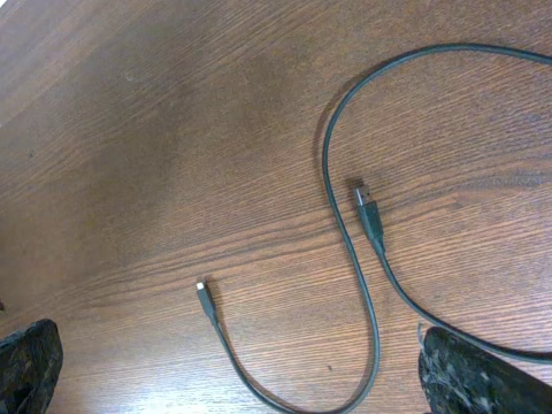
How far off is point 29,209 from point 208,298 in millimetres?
288

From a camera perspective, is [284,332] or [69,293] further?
[69,293]

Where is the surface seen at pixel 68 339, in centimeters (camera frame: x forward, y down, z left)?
(42.4, 15.9, 24.8)

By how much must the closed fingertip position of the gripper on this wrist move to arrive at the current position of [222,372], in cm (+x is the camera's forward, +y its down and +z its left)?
(24.3, 11.6, 4.1)

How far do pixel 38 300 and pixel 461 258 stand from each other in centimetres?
47.0

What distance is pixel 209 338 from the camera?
1.120 feet

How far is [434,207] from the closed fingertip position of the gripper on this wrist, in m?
0.21

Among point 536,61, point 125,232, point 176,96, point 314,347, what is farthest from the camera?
point 125,232

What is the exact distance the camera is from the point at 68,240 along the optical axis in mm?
418

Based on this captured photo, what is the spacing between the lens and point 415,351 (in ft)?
0.89

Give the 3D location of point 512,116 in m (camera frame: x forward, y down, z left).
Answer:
(0.244, -0.056, -0.147)

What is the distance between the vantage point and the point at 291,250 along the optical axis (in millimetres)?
306

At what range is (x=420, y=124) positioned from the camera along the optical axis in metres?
0.27

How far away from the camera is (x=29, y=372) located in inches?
2.99

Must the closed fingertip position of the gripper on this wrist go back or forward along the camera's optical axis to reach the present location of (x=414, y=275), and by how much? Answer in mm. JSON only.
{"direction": "forward", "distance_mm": 175}

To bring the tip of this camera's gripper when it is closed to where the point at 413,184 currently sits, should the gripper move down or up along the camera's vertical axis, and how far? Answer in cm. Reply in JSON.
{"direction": "up", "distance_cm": 5.0}

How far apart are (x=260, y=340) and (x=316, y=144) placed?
172 millimetres

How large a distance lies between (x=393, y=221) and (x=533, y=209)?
0.08 m

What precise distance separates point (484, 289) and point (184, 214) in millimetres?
246

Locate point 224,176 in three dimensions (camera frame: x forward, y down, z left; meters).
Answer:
(0.330, -0.027, 0.046)

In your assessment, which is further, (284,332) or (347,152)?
(284,332)

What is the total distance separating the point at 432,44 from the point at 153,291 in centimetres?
31.9

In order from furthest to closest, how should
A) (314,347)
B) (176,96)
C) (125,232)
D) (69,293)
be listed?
(69,293), (125,232), (176,96), (314,347)

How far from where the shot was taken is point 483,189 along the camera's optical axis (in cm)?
25.2

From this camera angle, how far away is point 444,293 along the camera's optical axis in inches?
10.33

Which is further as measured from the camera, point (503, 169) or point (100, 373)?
point (100, 373)

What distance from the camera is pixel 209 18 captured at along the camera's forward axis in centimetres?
33.2
